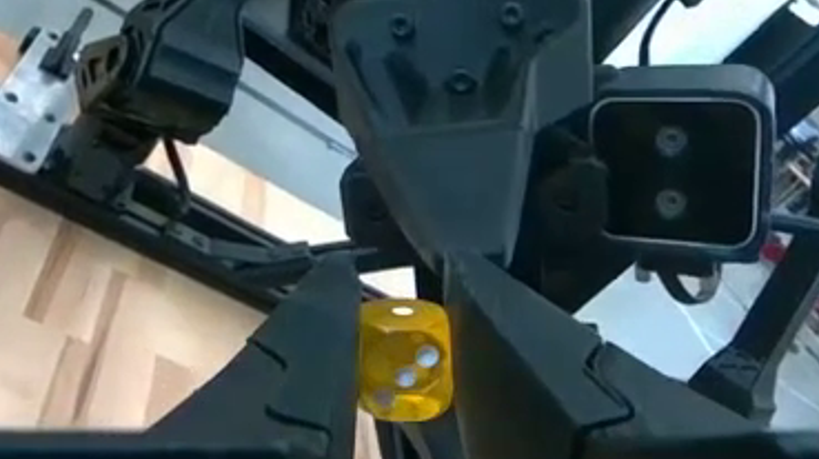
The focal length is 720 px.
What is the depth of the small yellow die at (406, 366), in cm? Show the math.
Physical size ≈ 1.7 cm
Edge pixels: (406, 300), (406, 422)
Size in the image = 422 − 300 = 122 px
Depth = focal length × physical size ÷ size in the image = 720 × 1.7 ÷ 122 = 10.0 cm
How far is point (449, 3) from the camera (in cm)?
16.0
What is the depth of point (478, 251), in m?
0.113
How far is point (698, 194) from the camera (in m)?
0.193
